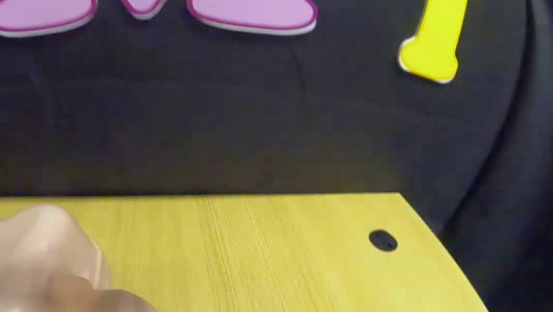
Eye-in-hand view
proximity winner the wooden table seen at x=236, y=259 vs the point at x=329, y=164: the wooden table seen at x=236, y=259
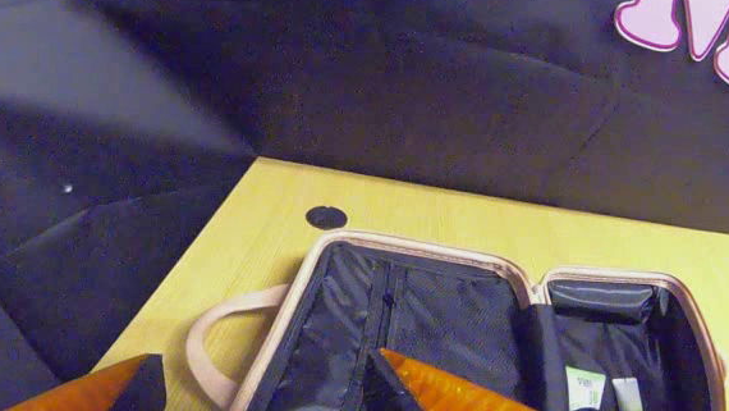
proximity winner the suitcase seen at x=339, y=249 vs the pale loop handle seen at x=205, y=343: the pale loop handle
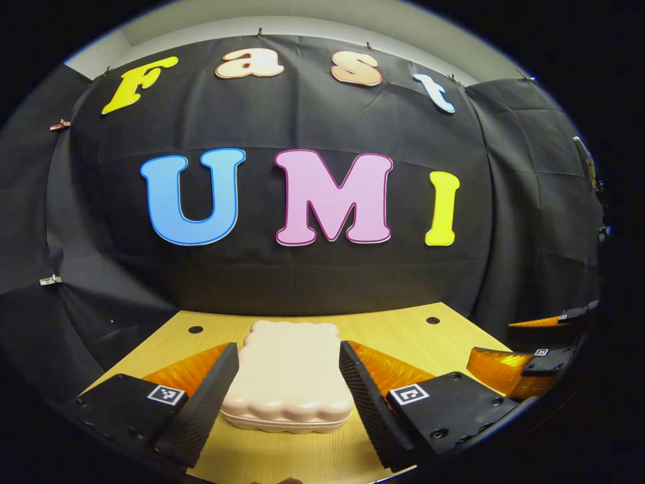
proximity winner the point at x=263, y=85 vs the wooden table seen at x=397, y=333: the point at x=263, y=85
